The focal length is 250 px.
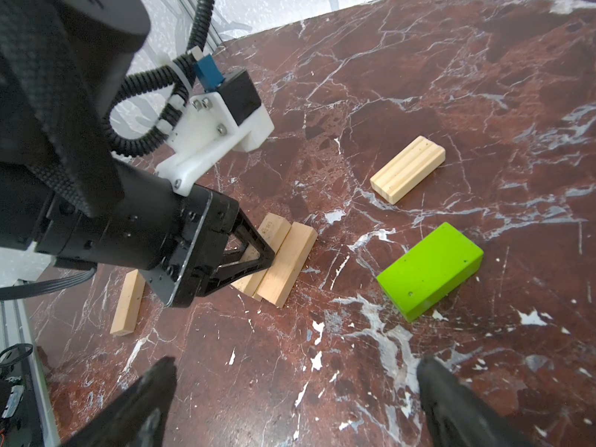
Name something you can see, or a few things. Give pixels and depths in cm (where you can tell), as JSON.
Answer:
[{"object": "black ribbed cable", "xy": [143, 77]}, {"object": "blue plug", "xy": [206, 72], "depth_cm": 16.3}, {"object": "white bracket", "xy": [205, 129], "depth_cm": 17.3}]

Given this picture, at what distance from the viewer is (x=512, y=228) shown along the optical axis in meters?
0.183

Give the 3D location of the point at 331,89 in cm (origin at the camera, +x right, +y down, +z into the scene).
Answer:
(4.7, -17.6, 35.7)

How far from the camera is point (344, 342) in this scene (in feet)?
0.643

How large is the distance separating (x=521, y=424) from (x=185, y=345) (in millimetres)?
270

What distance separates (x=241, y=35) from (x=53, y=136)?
2.413 feet

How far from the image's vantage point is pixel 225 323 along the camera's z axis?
0.828ft

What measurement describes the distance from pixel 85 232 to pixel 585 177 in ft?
1.019

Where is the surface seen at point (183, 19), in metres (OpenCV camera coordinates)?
(-0.301, -0.500, 0.658)

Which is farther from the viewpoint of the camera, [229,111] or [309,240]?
[309,240]

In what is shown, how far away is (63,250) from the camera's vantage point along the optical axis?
119mm

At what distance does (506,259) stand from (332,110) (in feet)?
0.812

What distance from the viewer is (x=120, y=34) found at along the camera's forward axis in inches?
3.07

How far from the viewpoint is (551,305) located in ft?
0.510

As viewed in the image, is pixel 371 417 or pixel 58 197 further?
pixel 371 417

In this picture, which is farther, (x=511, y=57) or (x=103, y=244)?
(x=511, y=57)

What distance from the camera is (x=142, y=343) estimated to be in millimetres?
291

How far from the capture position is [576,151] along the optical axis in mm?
189
